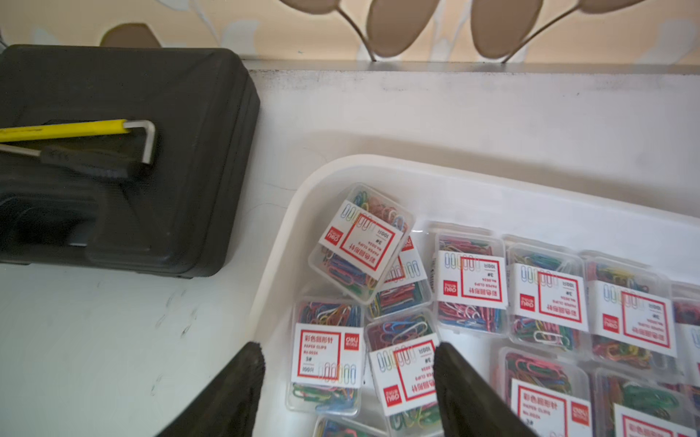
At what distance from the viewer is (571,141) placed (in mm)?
243

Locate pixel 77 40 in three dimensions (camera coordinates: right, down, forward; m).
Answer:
(-0.354, -0.218, 0.318)

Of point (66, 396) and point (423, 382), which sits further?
point (66, 396)

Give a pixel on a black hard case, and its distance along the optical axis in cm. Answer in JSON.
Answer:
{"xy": [197, 160], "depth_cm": 18.0}

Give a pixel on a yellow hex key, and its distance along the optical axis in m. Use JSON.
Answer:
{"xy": [75, 129], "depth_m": 0.183}

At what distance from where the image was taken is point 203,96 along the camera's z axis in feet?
0.645

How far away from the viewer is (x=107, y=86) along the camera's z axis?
0.204 m

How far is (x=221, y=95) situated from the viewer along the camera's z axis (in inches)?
7.85

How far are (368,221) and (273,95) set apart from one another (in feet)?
0.650

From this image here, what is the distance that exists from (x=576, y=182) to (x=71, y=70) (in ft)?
1.521

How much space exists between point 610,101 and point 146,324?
49.2 cm

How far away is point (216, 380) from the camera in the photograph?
74mm

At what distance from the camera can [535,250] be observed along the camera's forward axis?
187 millimetres

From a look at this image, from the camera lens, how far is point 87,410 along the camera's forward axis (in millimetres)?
191

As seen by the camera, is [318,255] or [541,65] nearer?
[318,255]

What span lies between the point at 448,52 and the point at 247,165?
0.264 m

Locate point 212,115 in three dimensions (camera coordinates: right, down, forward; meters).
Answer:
(-0.108, -0.075, 0.192)

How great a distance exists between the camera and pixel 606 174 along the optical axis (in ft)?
0.754

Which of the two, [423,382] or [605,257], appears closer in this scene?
[423,382]
